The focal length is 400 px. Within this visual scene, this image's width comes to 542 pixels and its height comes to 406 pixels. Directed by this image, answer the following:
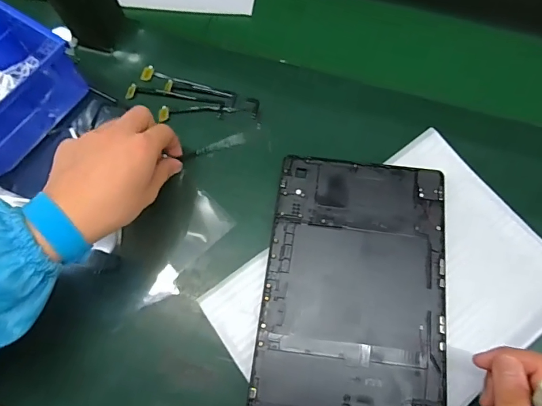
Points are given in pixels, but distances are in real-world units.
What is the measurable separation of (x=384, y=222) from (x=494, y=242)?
0.326ft

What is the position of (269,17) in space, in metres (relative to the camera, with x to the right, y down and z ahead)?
(0.000, -0.214, 0.466)

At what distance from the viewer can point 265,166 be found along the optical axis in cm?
39.3

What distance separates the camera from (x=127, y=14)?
45.6cm

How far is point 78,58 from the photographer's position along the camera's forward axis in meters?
0.453

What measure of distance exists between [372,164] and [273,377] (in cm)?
21.4

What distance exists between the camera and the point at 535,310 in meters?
0.323

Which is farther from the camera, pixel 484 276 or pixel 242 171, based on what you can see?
pixel 242 171

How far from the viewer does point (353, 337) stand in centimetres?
33.2

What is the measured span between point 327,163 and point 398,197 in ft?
0.249

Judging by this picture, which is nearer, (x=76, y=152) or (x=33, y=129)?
(x=76, y=152)

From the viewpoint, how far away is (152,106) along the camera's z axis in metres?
0.428

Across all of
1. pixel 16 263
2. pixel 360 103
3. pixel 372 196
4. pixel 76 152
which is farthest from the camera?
pixel 360 103

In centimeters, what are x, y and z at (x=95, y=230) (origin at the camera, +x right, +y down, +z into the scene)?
(-12.8, 2.0, 30.6)

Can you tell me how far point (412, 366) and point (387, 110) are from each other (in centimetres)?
25.4

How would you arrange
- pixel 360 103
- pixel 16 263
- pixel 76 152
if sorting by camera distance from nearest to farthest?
pixel 16 263, pixel 76 152, pixel 360 103

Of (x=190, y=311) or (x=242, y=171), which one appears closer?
(x=190, y=311)

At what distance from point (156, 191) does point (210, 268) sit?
8.2cm

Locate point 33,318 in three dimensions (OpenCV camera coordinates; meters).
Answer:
(-0.168, 0.082, 0.300)

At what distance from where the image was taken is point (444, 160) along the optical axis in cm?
37.8

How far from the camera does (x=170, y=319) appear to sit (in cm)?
35.6

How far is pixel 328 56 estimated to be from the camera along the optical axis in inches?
17.57

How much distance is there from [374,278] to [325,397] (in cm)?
10.5
